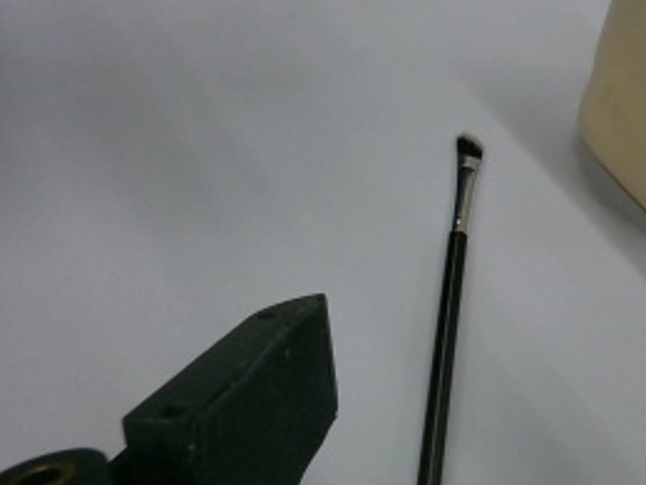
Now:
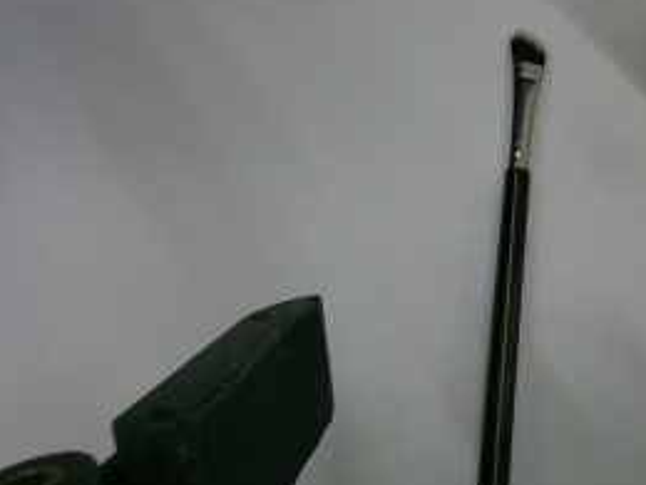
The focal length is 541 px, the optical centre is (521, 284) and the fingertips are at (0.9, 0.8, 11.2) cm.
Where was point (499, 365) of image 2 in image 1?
[438, 372]
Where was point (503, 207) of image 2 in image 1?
[445, 260]
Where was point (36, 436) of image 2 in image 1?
[48, 435]
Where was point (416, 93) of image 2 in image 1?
[382, 174]
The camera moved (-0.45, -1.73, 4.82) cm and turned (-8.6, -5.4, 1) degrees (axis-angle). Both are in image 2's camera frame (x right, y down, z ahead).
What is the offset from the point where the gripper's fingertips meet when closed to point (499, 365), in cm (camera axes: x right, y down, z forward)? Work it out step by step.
Same point in image 1: (438, 372)
Lens distortion: small
Corrected for the turn = (438, 372) rotated by (8.6, 5.4, -1) degrees = (491, 290)
Disparity in y = 290 - 365 = -75 px
Pixels from centre = 290 - 284 = 6 px
Depth = (focal length · move down - pixels from centre · move ahead) / disparity = (541 · (-1.73) - 6 · 4.82) / (-75) = (-935.93 - 28.92) / (-75) = -964.85 / (-75) = 12.9 cm
Right of the camera = (x - centre x) · depth / focal length = (499 - 521) · 12.9 / 541 = -0.5 cm
Down from the camera = (y - centre y) · depth / focal length = (365 - 284) · 12.9 / 541 = 1.9 cm
From the fingertips = (right, down, depth) - fingertips = (-0.5, 1.9, 12.9) - (0.9, 0.8, 11.2) = (-1.4, 1.1, 1.7) cm
Would the fingertips close on that exact spot? maybe
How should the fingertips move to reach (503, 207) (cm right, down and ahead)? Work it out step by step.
Same point in image 1: (445, 260)
Lens distortion: small
Corrected for the turn = (445, 260) rotated by (8.6, 5.4, -1) degrees = (495, 179)
Disparity in y = 179 - 207 = -28 px
Pixels from centre = 179 - 284 = -105 px
Depth = (focal length · move down - pixels from centre · move ahead) / disparity = (541 · (-1.73) - (-105) · 4.82) / (-28) = (-935.93 - (-506.1)) / (-28) = -429.83 / (-28) = 15.4 cm
Right of the camera = (x - centre x) · depth / focal length = (503 - 521) · 15.4 / 541 = -0.5 cm
Down from the camera = (y - centre y) · depth / focal length = (207 - 284) · 15.4 / 541 = -2.2 cm
From the fingertips = (right, down, depth) - fingertips = (-0.5, -2.2, 15.4) - (0.9, 0.8, 11.2) = (-1.4, -3.0, 4.2) cm
Would the fingertips close on that exact spot? no
